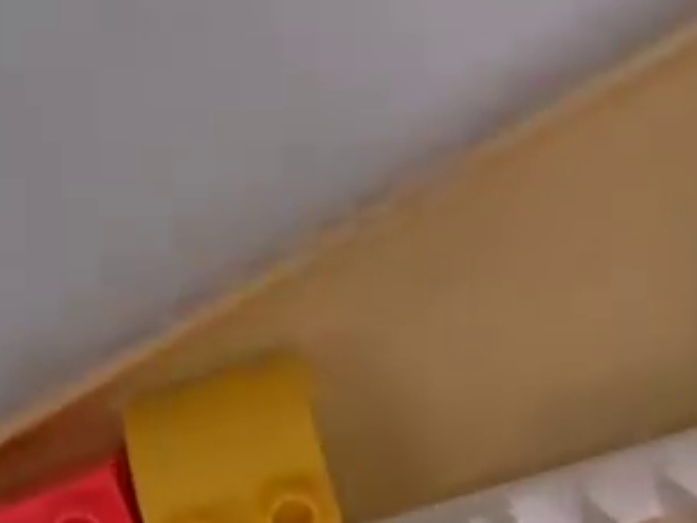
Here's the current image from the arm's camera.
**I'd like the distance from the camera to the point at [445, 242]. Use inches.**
Roughly 6.9 in.

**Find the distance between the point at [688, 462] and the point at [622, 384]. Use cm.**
roughly 2.0 cm

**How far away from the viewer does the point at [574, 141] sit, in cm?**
Approximately 17.8 cm.

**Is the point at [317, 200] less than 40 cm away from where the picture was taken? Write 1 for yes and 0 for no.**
1

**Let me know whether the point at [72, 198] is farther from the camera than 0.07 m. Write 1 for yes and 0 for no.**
1

